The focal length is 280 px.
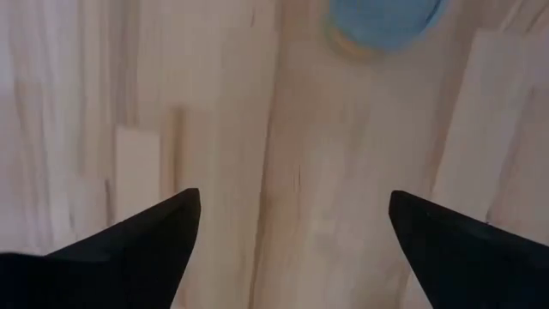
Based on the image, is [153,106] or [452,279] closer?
[452,279]

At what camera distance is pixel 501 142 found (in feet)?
0.69

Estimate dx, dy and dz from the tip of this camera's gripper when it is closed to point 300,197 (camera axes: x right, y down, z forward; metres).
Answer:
(0.011, 0.016, 0.130)

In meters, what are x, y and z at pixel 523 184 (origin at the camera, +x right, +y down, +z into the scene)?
(0.194, 0.021, 0.215)

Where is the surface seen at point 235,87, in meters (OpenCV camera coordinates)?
(-0.033, -0.056, 0.223)

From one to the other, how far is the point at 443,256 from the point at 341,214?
161 mm

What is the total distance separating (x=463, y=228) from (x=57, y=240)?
349 millimetres

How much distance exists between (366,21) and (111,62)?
20.2 cm

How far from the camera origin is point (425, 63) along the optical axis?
202mm

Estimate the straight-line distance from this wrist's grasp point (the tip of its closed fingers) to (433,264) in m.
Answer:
0.05

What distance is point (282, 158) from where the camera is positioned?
0.23m

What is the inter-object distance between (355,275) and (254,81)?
19.2 centimetres

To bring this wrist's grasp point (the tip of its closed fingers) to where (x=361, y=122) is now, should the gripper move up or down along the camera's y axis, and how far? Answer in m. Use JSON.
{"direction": "up", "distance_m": 0.046}

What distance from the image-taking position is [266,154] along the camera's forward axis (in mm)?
233

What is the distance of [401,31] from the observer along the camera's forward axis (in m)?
0.15

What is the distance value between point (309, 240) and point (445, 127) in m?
0.14

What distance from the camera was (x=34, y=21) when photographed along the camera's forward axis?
9.02 inches

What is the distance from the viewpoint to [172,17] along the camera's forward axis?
21.6 cm

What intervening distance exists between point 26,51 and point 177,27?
0.454 feet

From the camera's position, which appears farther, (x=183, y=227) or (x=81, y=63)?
(x=81, y=63)

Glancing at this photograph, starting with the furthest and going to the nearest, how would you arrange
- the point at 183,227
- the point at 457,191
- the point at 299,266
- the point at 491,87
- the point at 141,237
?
1. the point at 299,266
2. the point at 457,191
3. the point at 491,87
4. the point at 183,227
5. the point at 141,237

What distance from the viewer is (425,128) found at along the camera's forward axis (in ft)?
0.70

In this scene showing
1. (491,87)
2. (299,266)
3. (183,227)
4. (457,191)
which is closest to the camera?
(183,227)

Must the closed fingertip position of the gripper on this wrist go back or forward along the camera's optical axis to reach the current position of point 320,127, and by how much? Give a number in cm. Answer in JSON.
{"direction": "forward", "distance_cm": 11.3}

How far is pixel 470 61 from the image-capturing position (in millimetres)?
199

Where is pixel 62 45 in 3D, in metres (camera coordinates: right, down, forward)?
(-0.180, -0.094, 0.231)

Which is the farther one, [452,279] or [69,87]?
[69,87]
